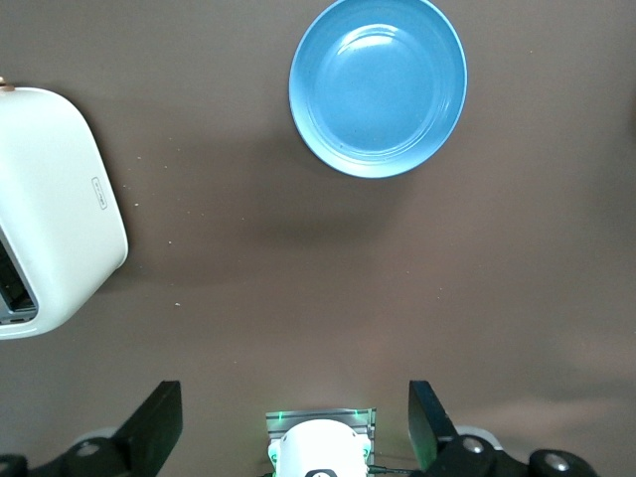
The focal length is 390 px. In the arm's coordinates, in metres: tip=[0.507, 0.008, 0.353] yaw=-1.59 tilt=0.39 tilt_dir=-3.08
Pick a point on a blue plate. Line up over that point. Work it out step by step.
Blue plate: pixel (378, 84)
Going straight down, the gripper lands at: (302, 161)
Error right in the image ≈ 0.090 m
Error up in the image ≈ 0.089 m
Image right, in the arm's axes = (cos(yaw), sin(yaw)) = (cos(-1.59), sin(-1.59)) = (-0.019, -1.000)
Image up, in the arm's axes = (-sin(yaw), cos(yaw)) = (1.000, -0.019)
Move = error right × image right + error up × image up = 0.090 × (-0.019, -1.000) + 0.089 × (1.000, -0.019) = (0.087, -0.092) m
Target = tip + move = (0.507, 0.008) + (0.087, -0.092) = (0.594, -0.084) m
Distance to move = √(0.087² + (-0.092)²) = 0.127 m
Lined up already (within 0.02 m)? 0.127 ≥ 0.02, so no
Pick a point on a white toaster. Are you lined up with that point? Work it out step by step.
White toaster: pixel (49, 208)
Going straight down, the gripper lands at: (302, 161)
Error right in the image ≈ -0.238 m
Error up in the image ≈ 0.000 m
Image right, in the arm's axes = (cos(yaw), sin(yaw)) = (cos(-1.59), sin(-1.59)) = (-0.019, -1.000)
Image up, in the arm's axes = (-sin(yaw), cos(yaw)) = (1.000, -0.019)
Move = error right × image right + error up × image up = -0.238 × (-0.019, -1.000) + 0.000 × (1.000, -0.019) = (0.005, 0.238) m
Target = tip + move = (0.507, 0.008) + (0.005, 0.238) = (0.512, 0.246) m
Distance to move = √(0.005² + 0.238²) = 0.238 m
Lined up (within 0.02 m)? 0.238 ≥ 0.02, so no
